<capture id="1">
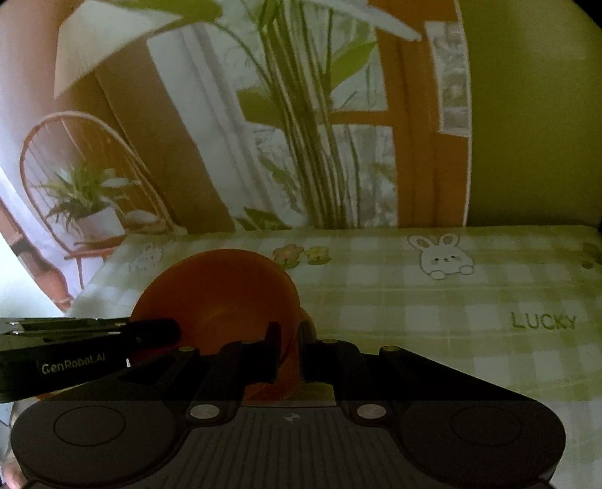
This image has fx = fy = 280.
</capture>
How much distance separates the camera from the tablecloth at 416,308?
10.5 in or so.
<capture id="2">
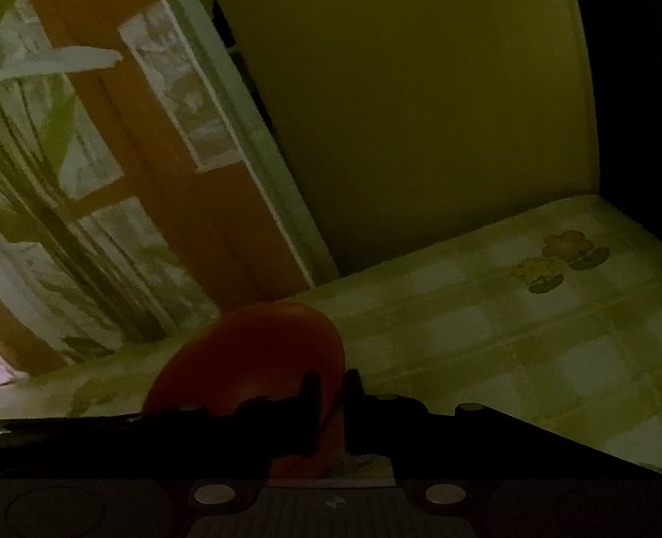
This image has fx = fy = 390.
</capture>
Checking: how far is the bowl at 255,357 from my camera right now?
It's roughly 7.8 in from the lens.
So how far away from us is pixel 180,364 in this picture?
The depth is 7.6 in.
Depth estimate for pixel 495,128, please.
It's roughly 11.5 in from the lens.
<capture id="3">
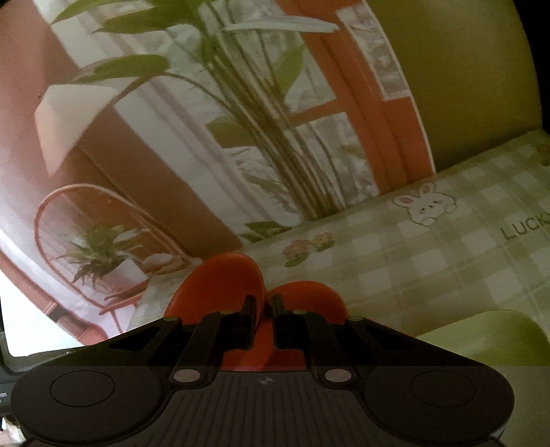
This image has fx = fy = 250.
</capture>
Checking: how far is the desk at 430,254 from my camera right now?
It's 9.5 in away.
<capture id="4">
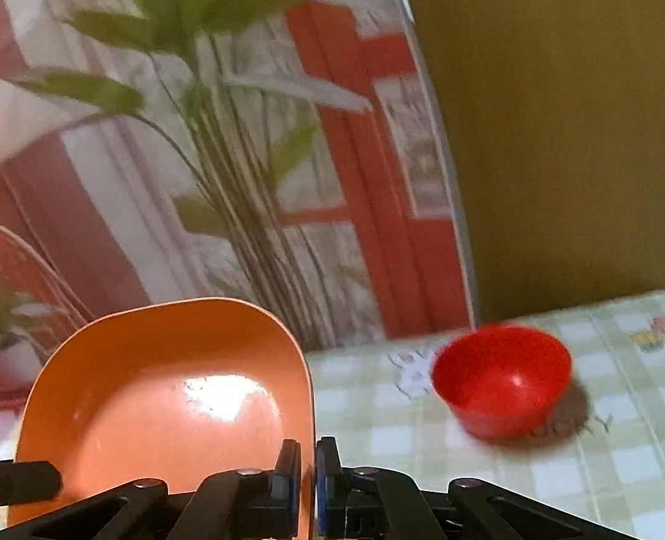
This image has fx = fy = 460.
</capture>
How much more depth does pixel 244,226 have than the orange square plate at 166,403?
Pixel 244,226 is 12.8 in farther back.
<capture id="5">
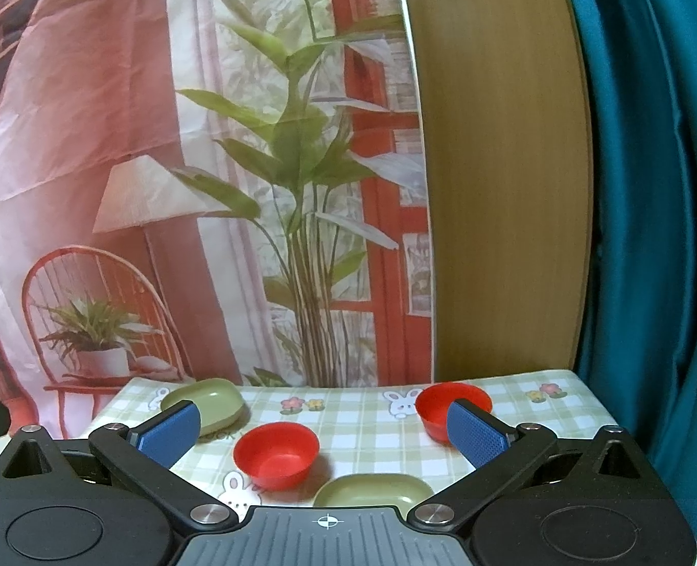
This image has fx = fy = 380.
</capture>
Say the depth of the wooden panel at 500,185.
The depth is 23.4 in.
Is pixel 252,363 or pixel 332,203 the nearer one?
It looks like pixel 332,203 is nearer.
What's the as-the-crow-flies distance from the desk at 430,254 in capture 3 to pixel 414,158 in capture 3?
I'd say 7.3 in.
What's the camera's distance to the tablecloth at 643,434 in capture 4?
11.7 in.
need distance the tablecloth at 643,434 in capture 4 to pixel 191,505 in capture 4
approx 14.3 in
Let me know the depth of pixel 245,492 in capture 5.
That's 17.5 in.
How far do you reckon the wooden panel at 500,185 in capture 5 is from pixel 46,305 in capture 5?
I'd say 37.2 in.
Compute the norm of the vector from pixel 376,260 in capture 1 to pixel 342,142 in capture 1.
approx 6.3 in
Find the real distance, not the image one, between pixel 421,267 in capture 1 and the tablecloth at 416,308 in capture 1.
They're about 2.5 in apart.
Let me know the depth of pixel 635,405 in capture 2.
The camera is 5.8 in from pixel 635,405 in capture 2.
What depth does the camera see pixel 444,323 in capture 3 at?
It's roughly 7.1 in from the lens.
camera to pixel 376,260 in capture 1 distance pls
Its depth is about 13.2 in.
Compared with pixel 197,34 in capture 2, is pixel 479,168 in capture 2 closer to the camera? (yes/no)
no
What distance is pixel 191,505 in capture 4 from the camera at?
2.9 in.
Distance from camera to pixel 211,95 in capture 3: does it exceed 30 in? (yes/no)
no
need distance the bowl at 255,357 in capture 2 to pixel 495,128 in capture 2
Roughly 10.1 in.
